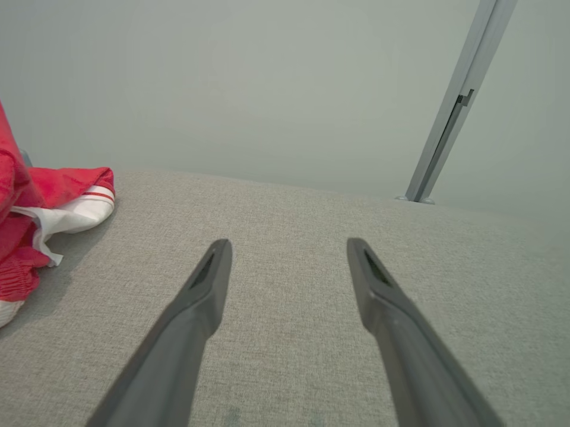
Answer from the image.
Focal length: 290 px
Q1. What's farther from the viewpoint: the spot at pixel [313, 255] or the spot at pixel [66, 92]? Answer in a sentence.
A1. Comparing how far the spot at pixel [313, 255] and the spot at pixel [66, 92] are from the camera, the farther is the spot at pixel [66, 92].

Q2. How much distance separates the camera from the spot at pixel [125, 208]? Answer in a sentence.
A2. The range from the camera to the spot at pixel [125, 208] is 330 millimeters.

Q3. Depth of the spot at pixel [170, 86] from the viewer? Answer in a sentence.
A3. The spot at pixel [170, 86] sits 577 millimeters from the camera.

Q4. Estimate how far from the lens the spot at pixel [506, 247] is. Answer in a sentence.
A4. From where the picture was taken, the spot at pixel [506, 247] is about 344 millimeters away.

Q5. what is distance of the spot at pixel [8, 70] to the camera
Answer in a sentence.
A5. In this image, the depth of the spot at pixel [8, 70] is roughly 573 millimeters.

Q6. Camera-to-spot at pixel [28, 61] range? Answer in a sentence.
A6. The spot at pixel [28, 61] appears at a camera distance of 561 millimeters.

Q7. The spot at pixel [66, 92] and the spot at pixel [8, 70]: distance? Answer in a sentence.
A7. The distance separating the spot at pixel [66, 92] and the spot at pixel [8, 70] is roughly 120 millimeters.

